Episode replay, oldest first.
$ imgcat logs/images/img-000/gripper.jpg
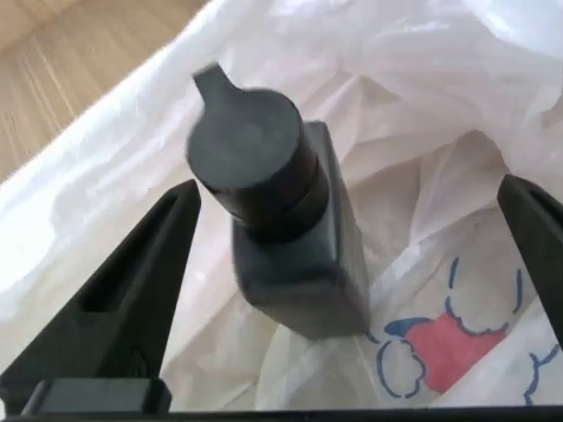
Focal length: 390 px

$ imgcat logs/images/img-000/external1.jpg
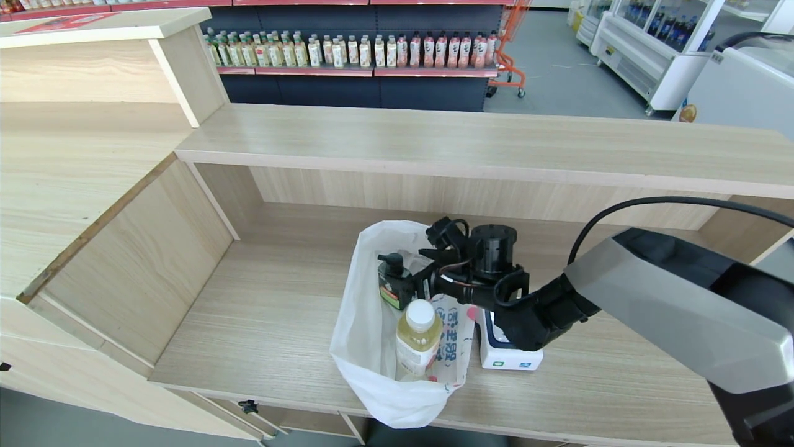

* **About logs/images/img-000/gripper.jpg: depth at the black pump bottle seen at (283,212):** 10.8 cm.
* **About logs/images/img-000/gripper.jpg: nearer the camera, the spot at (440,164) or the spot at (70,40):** The spot at (440,164).
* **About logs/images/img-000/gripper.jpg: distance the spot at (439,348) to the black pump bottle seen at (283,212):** 12.0 cm.
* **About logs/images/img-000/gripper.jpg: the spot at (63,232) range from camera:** 16.6 cm.
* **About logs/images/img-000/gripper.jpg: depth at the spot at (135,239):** 9.7 cm.
